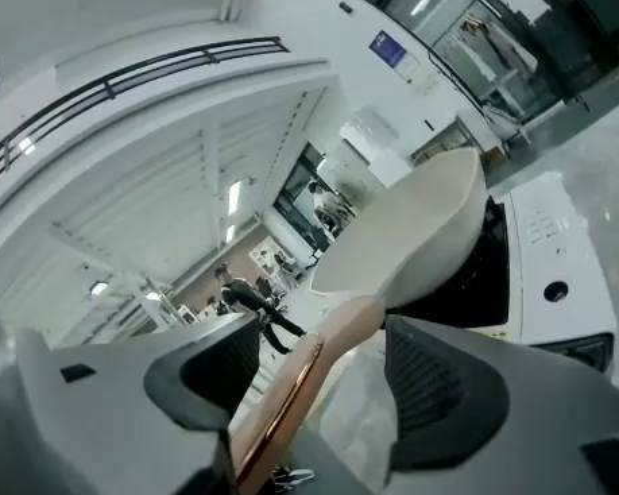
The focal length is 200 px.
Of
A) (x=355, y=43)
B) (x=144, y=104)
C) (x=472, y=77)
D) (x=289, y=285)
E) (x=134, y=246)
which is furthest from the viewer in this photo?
(x=289, y=285)

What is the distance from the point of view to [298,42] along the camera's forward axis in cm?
213.1

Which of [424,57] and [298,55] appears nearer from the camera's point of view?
[424,57]

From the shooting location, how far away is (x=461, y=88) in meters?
1.466

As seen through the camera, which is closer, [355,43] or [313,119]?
[355,43]

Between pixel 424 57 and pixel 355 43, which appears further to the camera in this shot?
pixel 355 43

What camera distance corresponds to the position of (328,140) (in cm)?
309.0

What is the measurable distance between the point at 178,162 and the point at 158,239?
175.1cm

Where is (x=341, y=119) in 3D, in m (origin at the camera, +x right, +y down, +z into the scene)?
(0.477, -1.910, 2.664)

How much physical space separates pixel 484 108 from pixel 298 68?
219.9cm

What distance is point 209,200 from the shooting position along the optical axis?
10.958 ft

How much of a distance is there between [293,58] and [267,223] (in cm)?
454.7

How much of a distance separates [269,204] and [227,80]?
170.07 inches

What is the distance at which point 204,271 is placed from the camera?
5.522 meters

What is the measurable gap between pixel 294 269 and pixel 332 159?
12.262 ft

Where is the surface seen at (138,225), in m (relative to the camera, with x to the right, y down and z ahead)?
(-2.369, -0.230, 2.367)

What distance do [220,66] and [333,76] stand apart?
1.569 m

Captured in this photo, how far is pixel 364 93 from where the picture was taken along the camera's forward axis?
2175 millimetres

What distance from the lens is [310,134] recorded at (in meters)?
3.220

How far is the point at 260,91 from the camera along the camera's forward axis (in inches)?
64.89

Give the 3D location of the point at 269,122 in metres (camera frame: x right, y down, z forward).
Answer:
(-0.639, -1.892, 2.730)

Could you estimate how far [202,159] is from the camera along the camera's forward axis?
93.88 inches

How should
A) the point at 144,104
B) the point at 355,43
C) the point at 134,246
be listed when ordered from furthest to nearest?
1. the point at 134,246
2. the point at 355,43
3. the point at 144,104
